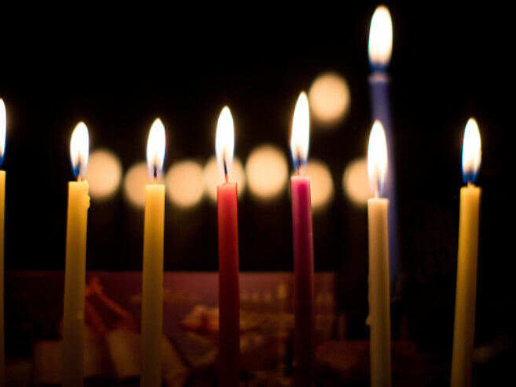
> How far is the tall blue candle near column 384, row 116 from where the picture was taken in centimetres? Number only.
30
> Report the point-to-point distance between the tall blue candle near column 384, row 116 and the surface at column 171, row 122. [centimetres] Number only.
9
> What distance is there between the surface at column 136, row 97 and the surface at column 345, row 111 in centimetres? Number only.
9
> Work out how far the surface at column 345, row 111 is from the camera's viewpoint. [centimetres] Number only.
30
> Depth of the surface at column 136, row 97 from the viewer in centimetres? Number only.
30
